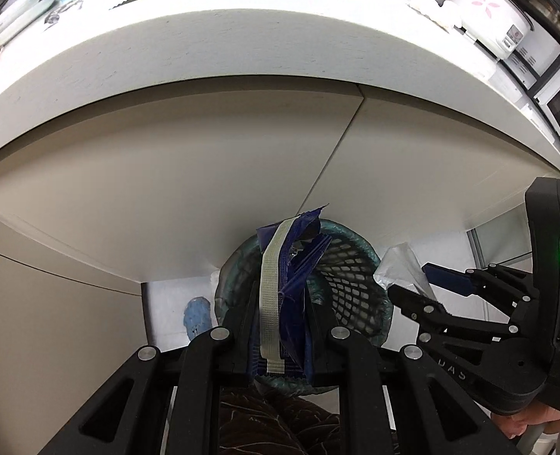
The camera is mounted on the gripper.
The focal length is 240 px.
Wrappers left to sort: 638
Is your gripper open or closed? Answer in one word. Closed
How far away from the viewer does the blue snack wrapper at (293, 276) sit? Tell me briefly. The depth is 9.4 cm.
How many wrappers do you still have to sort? I still have 638 wrappers to sort.
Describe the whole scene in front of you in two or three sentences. I'm looking down past the edge of a pale, curved countertop with light panels beneath it. Below it on the floor is a round, dark bin with a patterned inside, and a crumpled dark blue wrapper is held above it by black gripper fingers. A person's hand is partly visible at the lower right, beside the black gripper hardware.
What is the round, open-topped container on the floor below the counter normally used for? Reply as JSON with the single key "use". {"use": "holding rubbish"}
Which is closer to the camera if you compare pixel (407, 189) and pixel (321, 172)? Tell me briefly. The nearer one is pixel (321, 172).
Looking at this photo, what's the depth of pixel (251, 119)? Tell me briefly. Approximately 15.6 cm.
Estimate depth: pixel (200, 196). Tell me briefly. About 24.9 cm from the camera.
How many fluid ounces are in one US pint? 16 fluid ounces
